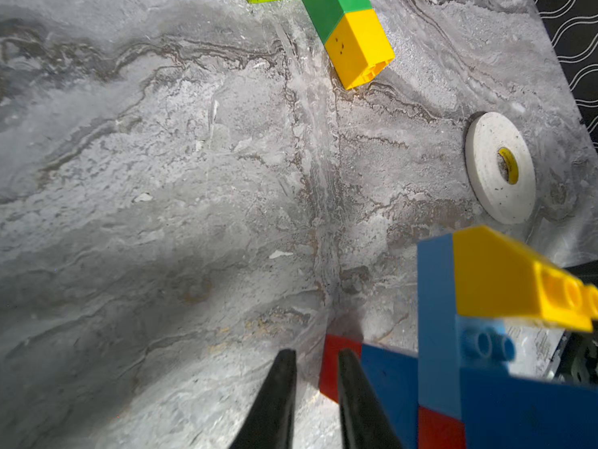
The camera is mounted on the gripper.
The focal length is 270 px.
The distance from the fingertips to the blue brick at (460,343) is 4.9 cm.
The distance between the lens and the white tape roll at (495,140) is 30.2 cm.
The three-part move needed to put the fingertips on the yellow lego brick at (509,282) is 5.9 cm right, 3.2 cm up and 0.4 cm forward.
Pointing the fingers straight at the white tape roll at (495,140) calls for a shift of 19.8 cm right and 2.0 cm up.
